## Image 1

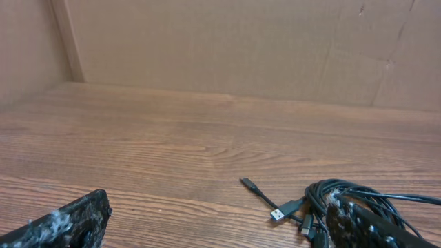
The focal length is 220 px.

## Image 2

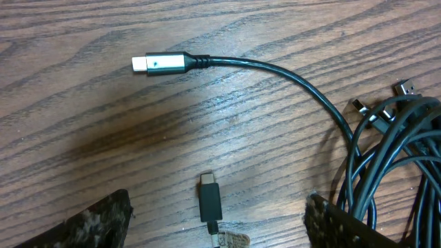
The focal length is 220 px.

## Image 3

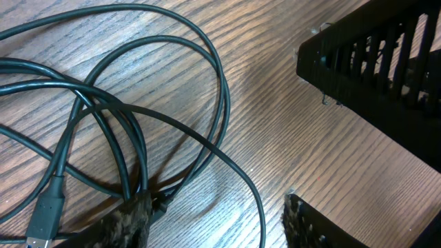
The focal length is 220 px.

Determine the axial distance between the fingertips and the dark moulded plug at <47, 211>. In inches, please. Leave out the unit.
1.0
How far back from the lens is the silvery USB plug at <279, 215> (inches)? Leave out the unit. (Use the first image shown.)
10.7
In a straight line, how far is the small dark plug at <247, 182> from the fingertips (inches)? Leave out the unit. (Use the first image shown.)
9.6
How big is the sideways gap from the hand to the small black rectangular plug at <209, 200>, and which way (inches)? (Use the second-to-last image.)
left by 0.2
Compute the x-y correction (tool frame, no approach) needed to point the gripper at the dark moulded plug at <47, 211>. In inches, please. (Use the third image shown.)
left by 4.1; down by 1.3
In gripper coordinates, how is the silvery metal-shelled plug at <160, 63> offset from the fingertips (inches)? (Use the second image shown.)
left by 1.3; up by 1.9; forward by 2.1
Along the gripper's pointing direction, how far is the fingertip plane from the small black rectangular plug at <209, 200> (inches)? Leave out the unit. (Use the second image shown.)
1.1
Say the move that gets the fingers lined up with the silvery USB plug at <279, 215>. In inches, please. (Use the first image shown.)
right by 2.8; down by 5.8
